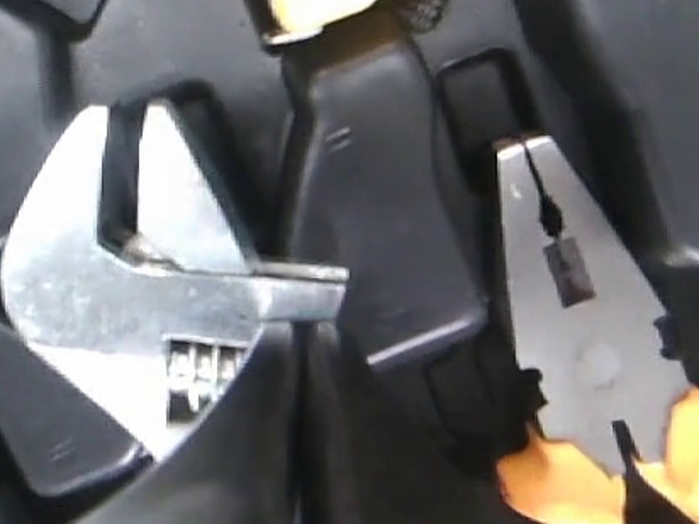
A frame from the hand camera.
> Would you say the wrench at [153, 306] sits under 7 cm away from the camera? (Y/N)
N
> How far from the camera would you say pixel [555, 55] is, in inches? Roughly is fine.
about 5 in
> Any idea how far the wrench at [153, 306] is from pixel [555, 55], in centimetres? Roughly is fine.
about 8 cm
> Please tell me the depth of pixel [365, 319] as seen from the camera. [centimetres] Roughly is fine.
about 14 cm
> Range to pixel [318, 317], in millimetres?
about 128 mm
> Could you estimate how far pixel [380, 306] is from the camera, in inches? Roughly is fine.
about 6 in
